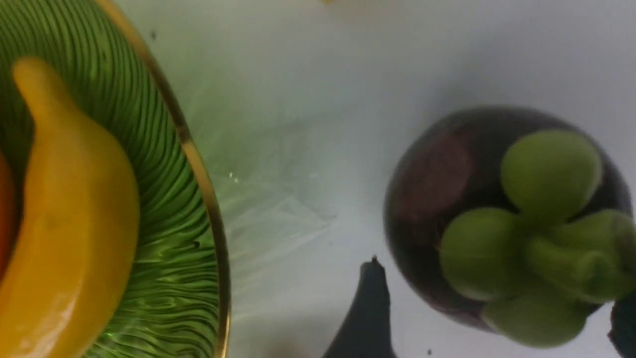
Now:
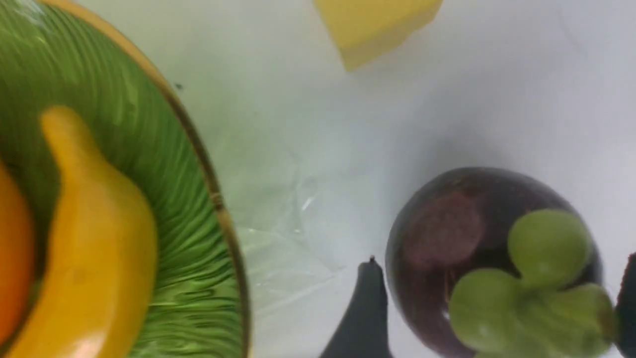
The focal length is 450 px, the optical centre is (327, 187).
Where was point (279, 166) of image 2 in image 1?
[263, 111]
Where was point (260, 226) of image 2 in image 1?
[245, 176]
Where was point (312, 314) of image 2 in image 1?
[306, 268]
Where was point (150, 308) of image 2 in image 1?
[135, 265]
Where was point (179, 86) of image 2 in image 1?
[153, 35]
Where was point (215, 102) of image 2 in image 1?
[193, 48]
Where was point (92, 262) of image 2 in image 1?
[63, 208]
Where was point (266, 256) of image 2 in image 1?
[254, 208]
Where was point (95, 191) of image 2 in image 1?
[66, 137]
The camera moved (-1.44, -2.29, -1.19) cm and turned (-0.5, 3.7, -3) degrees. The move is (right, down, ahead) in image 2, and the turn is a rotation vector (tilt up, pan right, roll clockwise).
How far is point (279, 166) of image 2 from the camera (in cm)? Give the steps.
Same point in image 1: (263, 111)
Lens distortion: small
Corrected for the turn = (263, 111) rotated by (0.5, -3.7, 3) degrees = (237, 102)
Disparity in y = 102 − 166 = -64 px
Pixels from centre = 102 − 187 = -85 px
Depth = (focal length × move down − pixels from centre × move ahead) / disparity = (450 × (-2.29) − (-85) × (-1.19)) / (-64) = (-1030.5 − 101.15) / (-64) = -1131.65 / (-64) = 17.7 cm
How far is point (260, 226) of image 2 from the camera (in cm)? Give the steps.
Same point in image 1: (245, 176)
Lens distortion: small
Corrected for the turn = (245, 176) rotated by (0.5, -3.7, 3) degrees = (215, 167)
Disparity in y = 167 − 226 = -59 px
Pixels from centre = 167 − 187 = -20 px
Depth = (focal length × move down − pixels from centre × move ahead) / disparity = (450 × (-2.29) − (-20) × (-1.19)) / (-59) = (-1030.5 − 23.8) / (-59) = -1054.3 / (-59) = 17.9 cm
